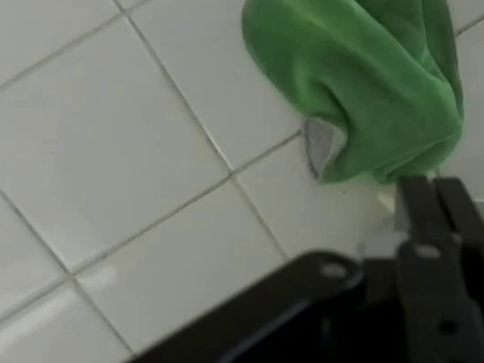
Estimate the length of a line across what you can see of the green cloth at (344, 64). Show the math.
Actual size ≈ 11.1 cm
Endpoints: (285, 96), (448, 8)
Size in the image = √((448 − 285)² + (96 − 8)²) = 185 px
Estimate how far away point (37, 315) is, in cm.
40.2
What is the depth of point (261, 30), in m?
0.380
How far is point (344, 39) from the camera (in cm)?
36.8
